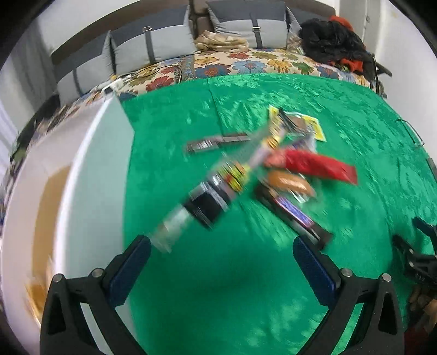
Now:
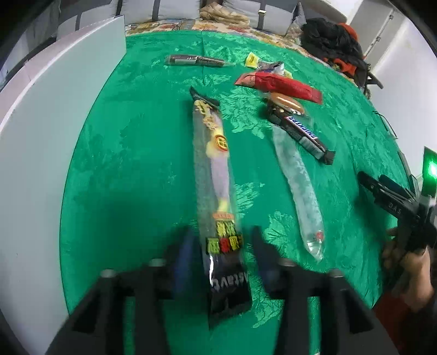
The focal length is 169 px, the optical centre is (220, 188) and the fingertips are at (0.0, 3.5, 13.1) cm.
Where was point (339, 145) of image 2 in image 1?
[375, 209]
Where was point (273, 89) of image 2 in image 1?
[305, 171]
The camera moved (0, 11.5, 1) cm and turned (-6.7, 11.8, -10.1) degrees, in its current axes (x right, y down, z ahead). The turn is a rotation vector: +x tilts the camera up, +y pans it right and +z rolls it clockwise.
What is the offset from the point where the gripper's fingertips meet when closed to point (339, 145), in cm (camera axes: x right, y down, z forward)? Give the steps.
In image 1: (375, 209)
Lens distortion: too large to triangulate
Depth by eye ≈ 21.4 cm
Right of the camera ≈ 19.0 cm
Down from the camera ≈ -6.8 cm
From the fingertips = (right, down, depth) − fingertips = (19.0, -6.8, 21.4) − (0.0, 3.5, 13.1) = (19.0, -10.3, 8.3) cm
Would the fingertips close on that exact spot? no
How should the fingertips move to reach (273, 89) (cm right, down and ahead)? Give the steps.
In image 1: (305, 171)
Lens distortion: too large to triangulate
Depth by eye ≈ 20.9 cm
Right of the camera ≈ 7.8 cm
Down from the camera ≈ -14.5 cm
From the fingertips = (right, down, depth) − fingertips = (7.8, -14.5, 20.9) − (0.0, 3.5, 13.1) = (7.8, -18.0, 7.8) cm
Would the fingertips close on that exact spot? no
